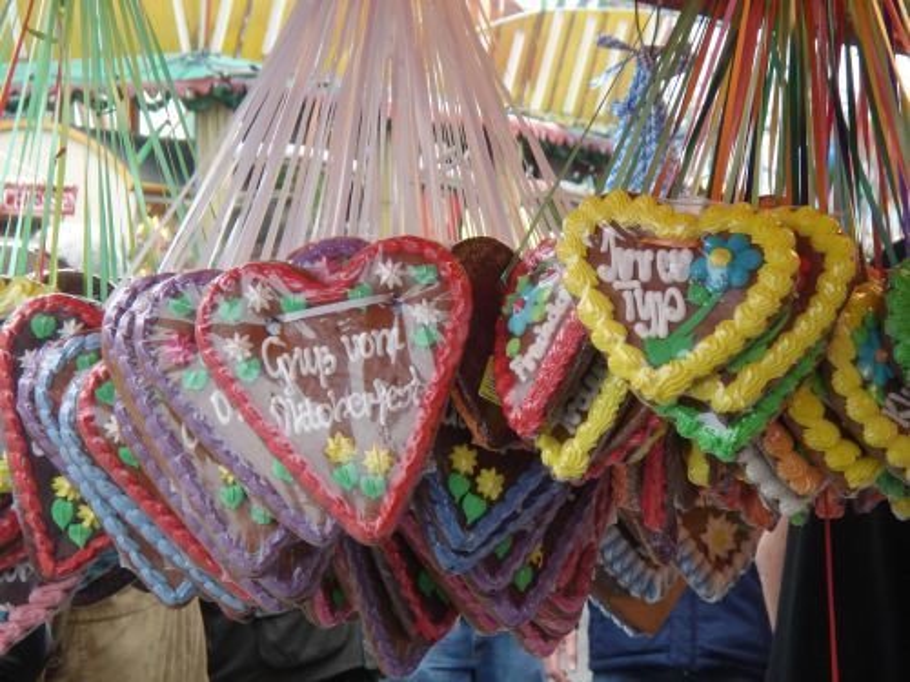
**Question:** is the yellow icing trim at [674, 230] further away than 0.8 meters from cam
Return a boolean.
**Answer:** True

**Question:** What is the distance between the yellow icing trim at [674, 230] and the yellow heart cookie at [674, 286], measured point to point? Reply in plain English.
**Answer:** My estimate is 0.04 meters.

**Question:** How far from the camera would you say the blue icing trim at [133, 517] is? Reply in plain English.
**Answer:** It's 1.40 meters away.

